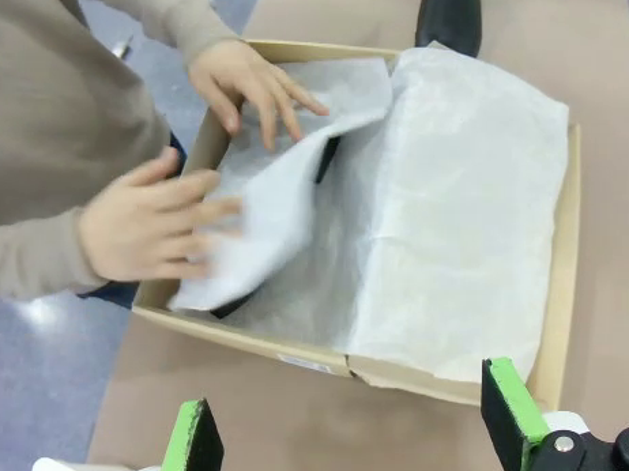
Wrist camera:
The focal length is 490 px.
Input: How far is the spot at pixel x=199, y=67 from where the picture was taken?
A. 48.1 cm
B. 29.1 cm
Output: A
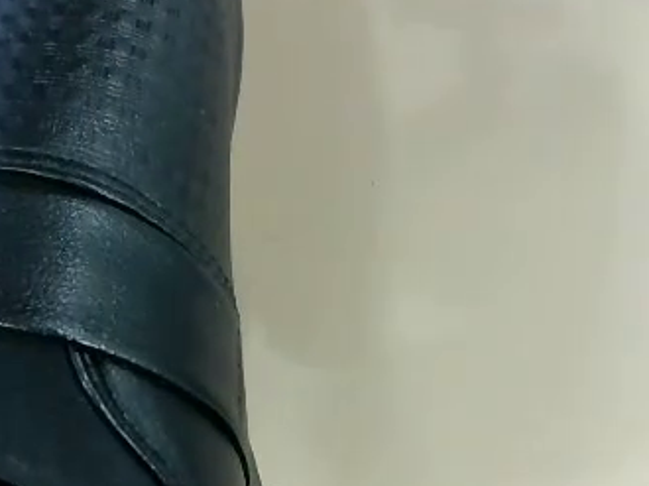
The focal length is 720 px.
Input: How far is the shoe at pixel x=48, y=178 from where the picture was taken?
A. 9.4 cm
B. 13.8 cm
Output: A
